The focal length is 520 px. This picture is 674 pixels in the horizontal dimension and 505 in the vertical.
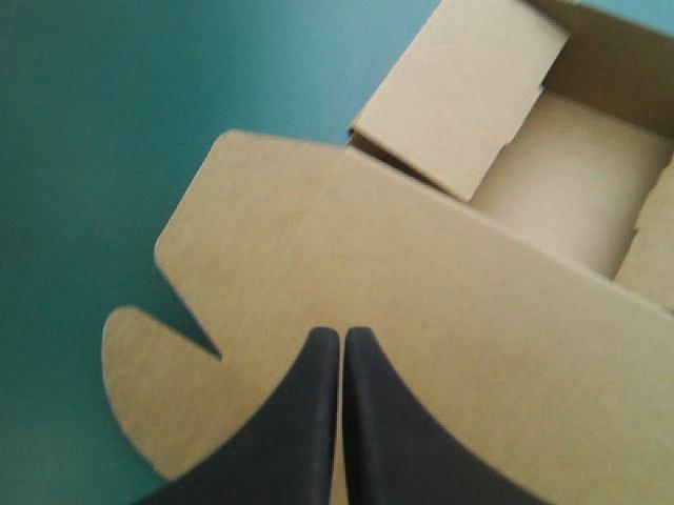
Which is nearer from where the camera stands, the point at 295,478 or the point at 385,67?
the point at 295,478

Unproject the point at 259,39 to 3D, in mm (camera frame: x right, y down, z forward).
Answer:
(-78, -193, 535)

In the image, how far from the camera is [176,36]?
1.794 ft

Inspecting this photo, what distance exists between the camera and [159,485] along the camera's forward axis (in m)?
0.385

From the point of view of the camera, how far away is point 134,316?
426 mm

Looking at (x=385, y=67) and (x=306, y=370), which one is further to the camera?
(x=385, y=67)

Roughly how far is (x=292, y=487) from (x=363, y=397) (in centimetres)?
2.9

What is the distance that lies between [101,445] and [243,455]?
0.394m

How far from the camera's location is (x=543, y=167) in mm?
443

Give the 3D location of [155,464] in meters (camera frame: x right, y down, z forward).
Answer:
(-0.133, 0.174, 0.386)

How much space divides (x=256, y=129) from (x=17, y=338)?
10.74 inches

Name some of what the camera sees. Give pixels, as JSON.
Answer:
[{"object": "box", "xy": [442, 274]}]

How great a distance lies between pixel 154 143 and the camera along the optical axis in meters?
0.500

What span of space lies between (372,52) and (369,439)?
1.584 feet

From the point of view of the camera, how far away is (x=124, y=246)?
1.516 feet

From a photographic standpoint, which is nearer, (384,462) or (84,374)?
(384,462)

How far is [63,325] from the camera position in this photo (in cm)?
44.0

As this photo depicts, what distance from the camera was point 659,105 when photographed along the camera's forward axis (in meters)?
0.414
